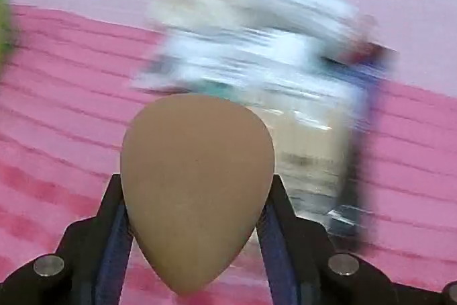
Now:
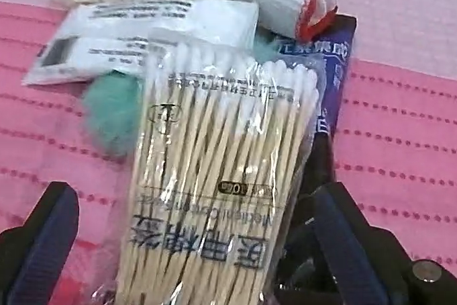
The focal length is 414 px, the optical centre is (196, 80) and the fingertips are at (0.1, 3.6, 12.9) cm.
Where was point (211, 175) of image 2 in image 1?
[282, 160]
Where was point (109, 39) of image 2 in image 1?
[204, 56]
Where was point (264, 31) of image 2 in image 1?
[316, 55]
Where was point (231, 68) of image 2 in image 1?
[292, 79]
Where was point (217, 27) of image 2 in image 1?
[289, 53]
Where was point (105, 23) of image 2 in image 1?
[199, 44]
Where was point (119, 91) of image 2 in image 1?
[215, 96]
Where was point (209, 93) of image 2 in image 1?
[278, 97]
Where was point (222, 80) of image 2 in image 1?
[292, 90]
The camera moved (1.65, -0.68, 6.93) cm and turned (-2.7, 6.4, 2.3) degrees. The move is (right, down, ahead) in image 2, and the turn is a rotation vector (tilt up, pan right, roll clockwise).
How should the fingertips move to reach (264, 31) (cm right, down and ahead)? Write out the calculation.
In image 1: (316, 55)
Lens distortion: small
Corrected for the turn = (316, 55) rotated by (2.7, -6.4, -2.3) degrees = (266, 32)
Shift in x = 266 - 264 = 2 px, too small to triangulate
Depth by eye: about 19.6 cm
Right of the camera = (x - centre x) * depth / focal length = (264 - 196) * 19.6 / 414 = 3.2 cm
Down from the camera = (y - centre y) * depth / focal length = (31 - 80) * 19.6 / 414 = -2.3 cm
From the fingertips = (right, down, depth) - fingertips = (3.2, -2.3, 19.6) - (0.1, 3.6, 12.9) = (3.1, -5.9, 6.7) cm
Would the fingertips close on that exact spot? no
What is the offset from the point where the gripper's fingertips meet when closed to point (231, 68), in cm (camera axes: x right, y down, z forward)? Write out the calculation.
In image 1: (292, 79)
Lens distortion: too large to triangulate
Depth by eye: about 14.8 cm
Right of the camera = (x - centre x) * depth / focal length = (231 - 196) * 14.8 / 414 = 1.3 cm
Down from the camera = (y - centre y) * depth / focal length = (68 - 80) * 14.8 / 414 = -0.4 cm
From the fingertips = (right, down, depth) - fingertips = (1.3, -0.4, 14.8) - (0.1, 3.6, 12.9) = (1.2, -4.0, 1.9) cm
Would the fingertips close on that exact spot? no
